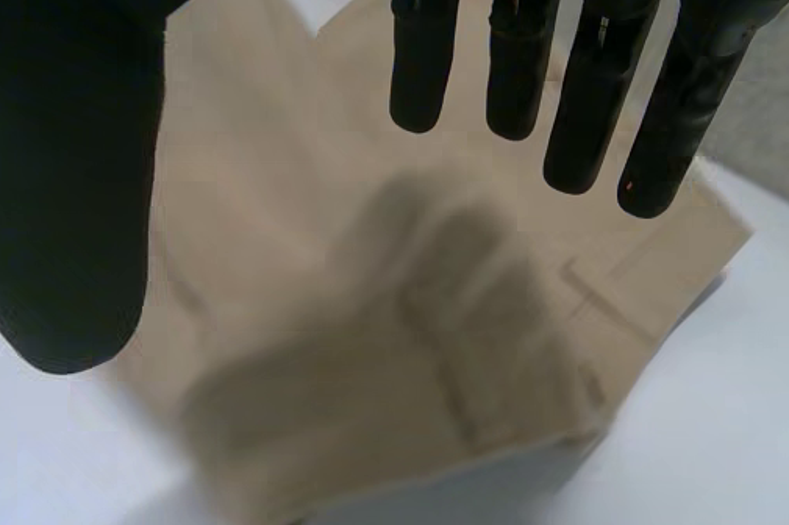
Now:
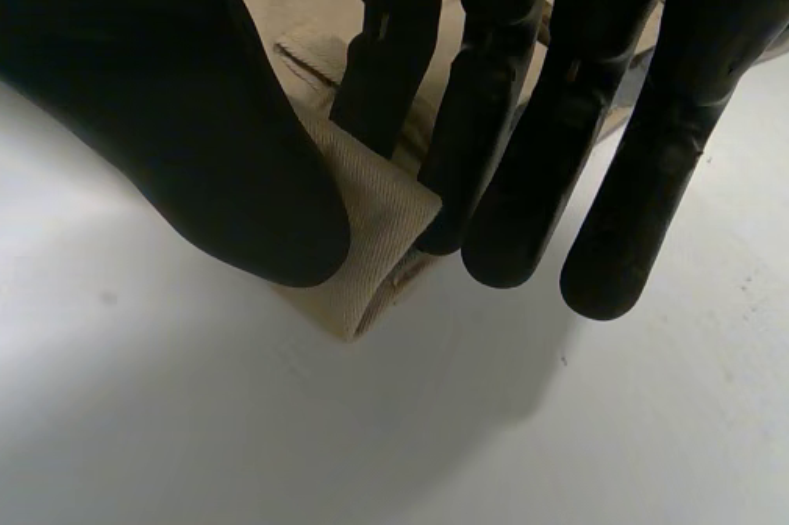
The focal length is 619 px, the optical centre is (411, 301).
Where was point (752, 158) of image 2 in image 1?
[636, 445]
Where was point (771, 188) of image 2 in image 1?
[661, 478]
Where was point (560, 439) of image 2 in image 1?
out of view
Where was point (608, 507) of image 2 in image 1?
out of view
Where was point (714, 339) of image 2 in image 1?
out of view
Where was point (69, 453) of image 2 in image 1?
out of view
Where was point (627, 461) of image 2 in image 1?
out of view
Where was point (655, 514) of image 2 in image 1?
out of view
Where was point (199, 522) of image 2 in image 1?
out of view
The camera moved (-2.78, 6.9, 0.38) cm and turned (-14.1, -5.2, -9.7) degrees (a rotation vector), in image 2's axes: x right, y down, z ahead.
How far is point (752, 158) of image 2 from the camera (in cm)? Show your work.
Same point in image 1: (636, 445)
Lens distortion: small
Without the rotation = (636, 445) rotated by (14.1, 5.2, 9.7) degrees = (678, 333)
Parallax in y = 333 - 158 = 175 px
Pixels from centre = 333 - 301 = 32 px
Depth = (focal length * move down - pixels from centre * move ahead) / parallax = (619 * 6.9 - 32 * 0.38) / 175 = (4271.1 - 12.16) / 175 = 4258.94 / 175 = 24.3 cm
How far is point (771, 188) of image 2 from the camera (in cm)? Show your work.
Same point in image 1: (661, 478)
Lens distortion: small
Without the rotation = (661, 478) rotated by (14.1, 5.2, 9.7) degrees = (694, 369)
Parallax in y = 369 - 188 = 181 px
Pixels from centre = 369 - 301 = 68 px
Depth = (focal length * move down - pixels from centre * move ahead) / parallax = (619 * 6.9 - 68 * 0.38) / 181 = (4271.1 - 25.84) / 181 = 4245.26 / 181 = 23.5 cm
